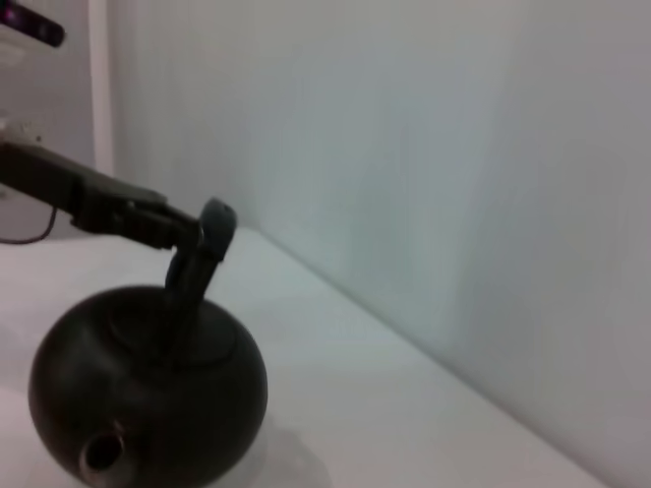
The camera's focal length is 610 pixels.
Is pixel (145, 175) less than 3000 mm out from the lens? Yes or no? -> Yes
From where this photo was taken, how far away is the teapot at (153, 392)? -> 304 mm
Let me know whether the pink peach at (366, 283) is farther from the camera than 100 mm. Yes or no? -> I can't spot any pink peach.
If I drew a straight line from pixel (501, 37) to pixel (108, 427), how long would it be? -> 374 mm
